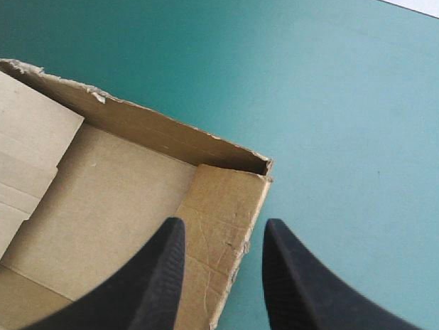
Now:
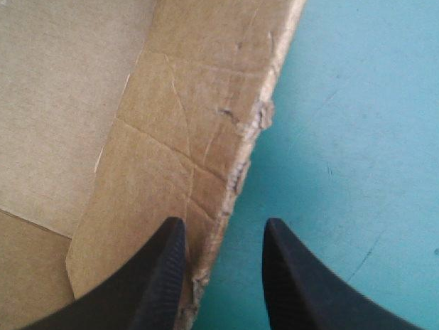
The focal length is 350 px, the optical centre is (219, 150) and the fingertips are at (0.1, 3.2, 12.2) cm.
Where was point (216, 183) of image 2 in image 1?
[222, 277]
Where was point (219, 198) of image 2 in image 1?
[224, 284]
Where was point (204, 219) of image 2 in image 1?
[215, 295]
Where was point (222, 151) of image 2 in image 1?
[226, 262]
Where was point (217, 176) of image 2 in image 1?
[223, 274]
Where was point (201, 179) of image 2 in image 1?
[214, 276]
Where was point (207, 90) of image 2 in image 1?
[219, 232]
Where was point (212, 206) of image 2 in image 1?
[220, 289]
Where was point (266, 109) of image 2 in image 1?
[246, 245]
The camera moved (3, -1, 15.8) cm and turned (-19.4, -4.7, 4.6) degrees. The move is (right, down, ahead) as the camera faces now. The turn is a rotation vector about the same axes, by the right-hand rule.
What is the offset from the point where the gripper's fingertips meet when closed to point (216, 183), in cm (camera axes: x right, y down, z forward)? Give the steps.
Match in image 1: (222, 277)
Lens distortion: small
Corrected for the turn = (222, 277) rotated by (19.4, 4.7, -4.6) degrees = (255, 152)
Parallax in x = 255 - 216 = 39 px
Pixels from centre = 255 - 219 = 36 px
Depth = (focal length * move right - pixels from centre * move ahead) / parallax = (350 * 3 - 36 * 15.8) / 39 = (1050 - 568.8) / 39 = 481.2 / 39 = 12.3 cm
Right of the camera = (x - centre x) * depth / focal length = (216 - 219) * 12.3 / 350 = -0.1 cm
Down from the camera = (y - centre y) * depth / focal length = (183 - 150) * 12.3 / 350 = 1.2 cm
From the fingertips = (right, down, depth) - fingertips = (-0.1, 1.2, 12.3) - (0.1, 3.2, 12.2) = (-0.2, -2.0, 0.1) cm
Between the fingers? no
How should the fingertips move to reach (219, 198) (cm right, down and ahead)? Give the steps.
Match in image 1: (224, 284)
Lens distortion: small
Corrected for the turn = (224, 284) rotated by (19.4, 4.7, -4.6) degrees = (257, 158)
Parallax in y = 158 - 198 = -40 px
Pixels from centre = 158 - 150 = 8 px
Depth = (focal length * move down - pixels from centre * move ahead) / parallax = (350 * (-1) - 8 * 15.8) / (-40) = (-350 - 126.4) / (-40) = -476.4 / (-40) = 11.9 cm
Right of the camera = (x - centre x) * depth / focal length = (219 - 219) * 11.9 / 350 = 0.0 cm
Down from the camera = (y - centre y) * depth / focal length = (198 - 150) * 11.9 / 350 = 1.6 cm
From the fingertips = (right, down, depth) - fingertips = (0.0, 1.6, 11.9) - (0.1, 3.2, 12.2) = (-0.1, -1.6, -0.3) cm
Between the fingers? maybe
